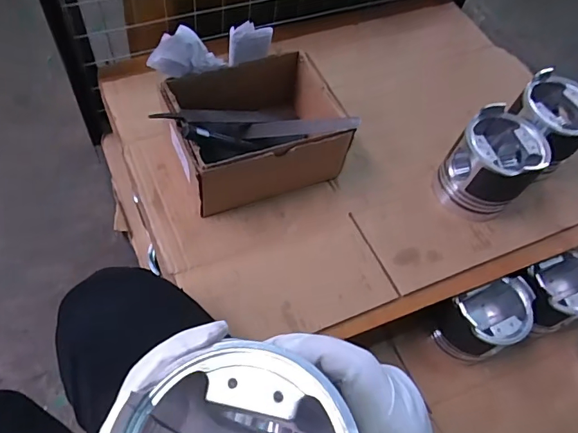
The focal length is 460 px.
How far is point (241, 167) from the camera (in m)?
0.537
